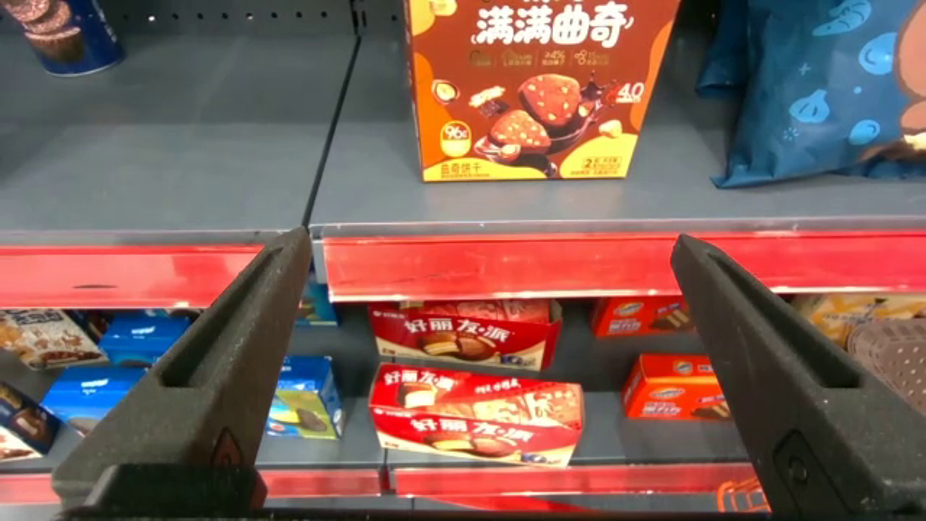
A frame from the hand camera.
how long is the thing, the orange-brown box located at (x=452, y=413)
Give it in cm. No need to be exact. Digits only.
23
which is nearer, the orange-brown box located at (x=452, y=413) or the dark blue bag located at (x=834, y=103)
dark blue bag
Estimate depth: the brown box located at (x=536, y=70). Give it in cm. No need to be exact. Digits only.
26
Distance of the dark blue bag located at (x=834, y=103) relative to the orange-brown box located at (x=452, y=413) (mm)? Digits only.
421
